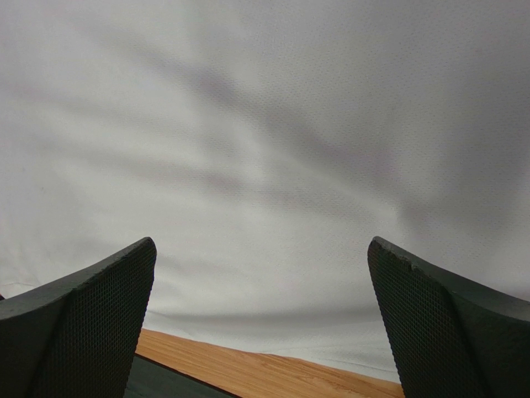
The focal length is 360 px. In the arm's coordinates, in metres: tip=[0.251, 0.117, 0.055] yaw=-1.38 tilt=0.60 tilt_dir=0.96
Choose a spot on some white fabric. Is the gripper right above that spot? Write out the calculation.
White fabric: pixel (261, 131)
Where the gripper would land: (302, 195)
Gap right in the picture ≈ -0.022 m
Gap up in the picture ≈ 0.032 m
Picture right, in the arm's axes = (cos(yaw), sin(yaw)) = (cos(-1.38), sin(-1.38)) = (0.190, -0.982)
Picture up, in the arm's axes = (-sin(yaw), cos(yaw)) = (0.982, 0.190)
Move = gap right * picture right + gap up * picture up = -0.022 * (0.190, -0.982) + 0.032 * (0.982, 0.190) = (0.027, 0.028) m
Goal = tip + move = (0.251, 0.117) + (0.027, 0.028) = (0.278, 0.145) m
Distance to move = sqrt(0.027^2 + 0.028^2) = 0.039 m
Lined up (within 0.02 m)? 0.039 >= 0.02, so no
